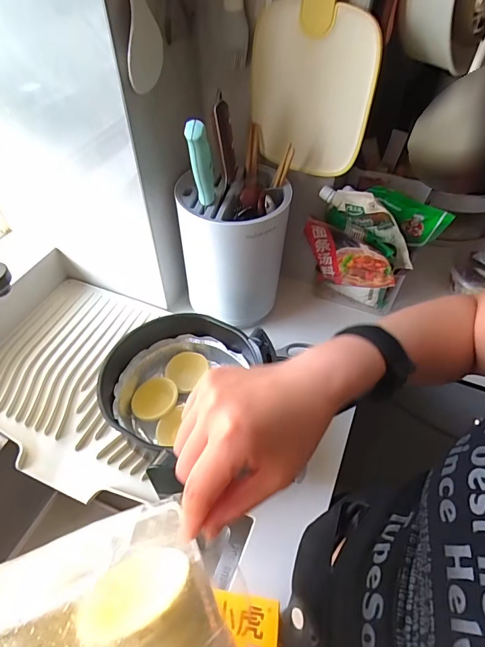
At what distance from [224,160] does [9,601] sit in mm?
533

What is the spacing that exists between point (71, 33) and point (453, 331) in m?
0.497

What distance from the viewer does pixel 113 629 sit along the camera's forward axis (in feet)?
0.699

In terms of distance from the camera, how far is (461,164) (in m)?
0.898

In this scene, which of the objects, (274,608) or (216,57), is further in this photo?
(216,57)

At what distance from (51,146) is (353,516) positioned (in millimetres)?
604

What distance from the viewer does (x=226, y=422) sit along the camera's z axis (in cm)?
21.7

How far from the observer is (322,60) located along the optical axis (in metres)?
0.522

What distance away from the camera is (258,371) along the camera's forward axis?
0.269 m

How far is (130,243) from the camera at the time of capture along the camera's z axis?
0.639 metres

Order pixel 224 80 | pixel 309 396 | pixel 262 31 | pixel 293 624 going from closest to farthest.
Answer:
pixel 309 396 → pixel 293 624 → pixel 262 31 → pixel 224 80

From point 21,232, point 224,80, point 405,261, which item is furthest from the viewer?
point 21,232

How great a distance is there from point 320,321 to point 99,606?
0.608 m

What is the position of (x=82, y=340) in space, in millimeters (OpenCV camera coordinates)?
(-290, 32, 702)

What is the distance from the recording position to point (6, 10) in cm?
44.1

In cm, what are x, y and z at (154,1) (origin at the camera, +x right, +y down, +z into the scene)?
(-9.8, -35.9, 44.4)

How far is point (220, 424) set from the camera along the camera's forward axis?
22.1 cm

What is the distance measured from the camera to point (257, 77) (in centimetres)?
58.5

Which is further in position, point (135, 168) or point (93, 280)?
point (93, 280)

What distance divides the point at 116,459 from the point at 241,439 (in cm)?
40.4

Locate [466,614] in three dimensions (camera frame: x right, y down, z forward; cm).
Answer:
(10.4, 13.5, 18.0)

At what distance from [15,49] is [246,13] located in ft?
0.928

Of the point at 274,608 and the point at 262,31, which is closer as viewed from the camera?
the point at 274,608
